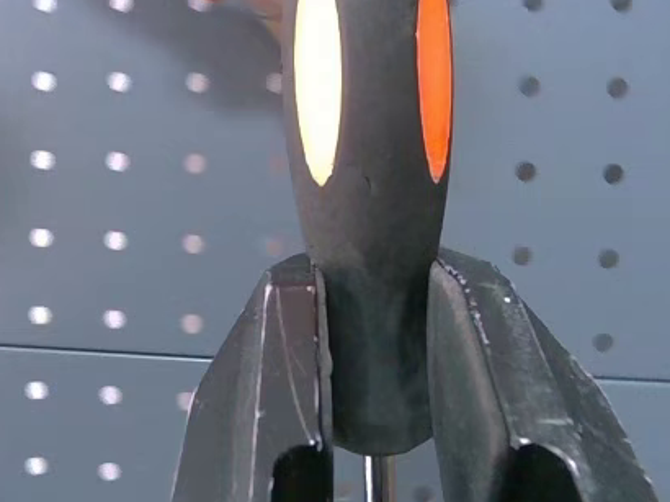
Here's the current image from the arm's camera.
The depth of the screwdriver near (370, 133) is 85 mm.
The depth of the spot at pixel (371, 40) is 83 mm.
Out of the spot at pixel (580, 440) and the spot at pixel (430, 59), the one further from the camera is the spot at pixel (430, 59).
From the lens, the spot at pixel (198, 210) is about 206 mm away.
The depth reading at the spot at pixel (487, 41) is 202 mm.
